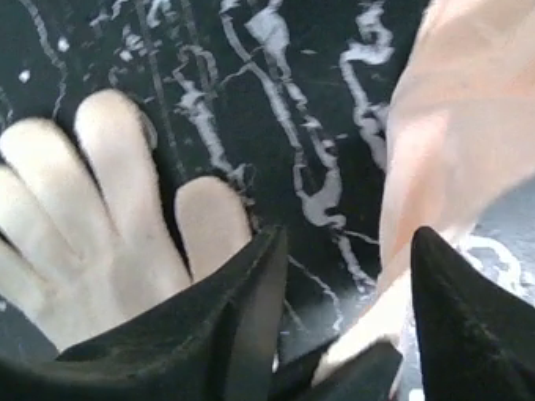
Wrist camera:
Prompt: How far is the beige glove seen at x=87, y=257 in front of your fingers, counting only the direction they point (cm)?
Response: Roughly 7.3 centimeters ahead of the tips.

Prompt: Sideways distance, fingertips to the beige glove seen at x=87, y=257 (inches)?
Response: From here, 5.0 inches to the left.

